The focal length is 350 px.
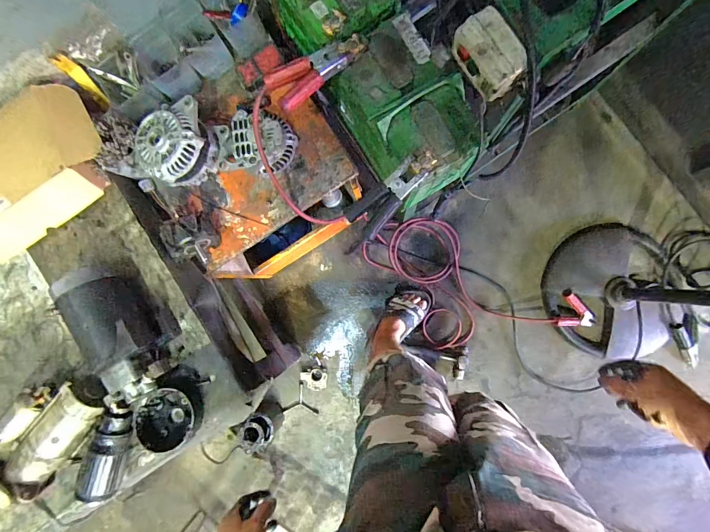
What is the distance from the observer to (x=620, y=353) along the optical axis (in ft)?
3.52

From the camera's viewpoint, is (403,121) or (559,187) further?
(559,187)

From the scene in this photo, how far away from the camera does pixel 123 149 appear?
681 millimetres

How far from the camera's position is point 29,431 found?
2.159 feet

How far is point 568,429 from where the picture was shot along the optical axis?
3.741 ft

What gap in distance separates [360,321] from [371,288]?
12.4 cm

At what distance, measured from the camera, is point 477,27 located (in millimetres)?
476

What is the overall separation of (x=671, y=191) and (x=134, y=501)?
7.015ft

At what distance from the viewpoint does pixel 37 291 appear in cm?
74.9

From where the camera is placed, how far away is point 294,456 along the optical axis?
124.2cm

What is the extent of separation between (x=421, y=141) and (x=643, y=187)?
37.85 inches

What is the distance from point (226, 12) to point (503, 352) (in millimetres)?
1182

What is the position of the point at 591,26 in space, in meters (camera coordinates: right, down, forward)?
(0.302, -0.306, 0.452)

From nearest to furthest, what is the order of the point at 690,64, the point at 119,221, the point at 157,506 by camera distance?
1. the point at 119,221
2. the point at 690,64
3. the point at 157,506

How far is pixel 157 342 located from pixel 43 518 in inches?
17.94

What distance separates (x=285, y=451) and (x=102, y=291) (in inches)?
35.27

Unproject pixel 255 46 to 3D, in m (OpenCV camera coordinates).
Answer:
(-0.216, -0.477, 0.766)

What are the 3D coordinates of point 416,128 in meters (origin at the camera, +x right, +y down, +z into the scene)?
(0.112, -0.250, 0.639)

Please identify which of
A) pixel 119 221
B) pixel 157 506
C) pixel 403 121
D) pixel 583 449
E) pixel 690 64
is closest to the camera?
pixel 403 121

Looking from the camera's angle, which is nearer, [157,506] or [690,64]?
[690,64]

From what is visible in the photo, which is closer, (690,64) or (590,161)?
(690,64)

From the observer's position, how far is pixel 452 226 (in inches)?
47.18

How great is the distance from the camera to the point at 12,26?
611 millimetres
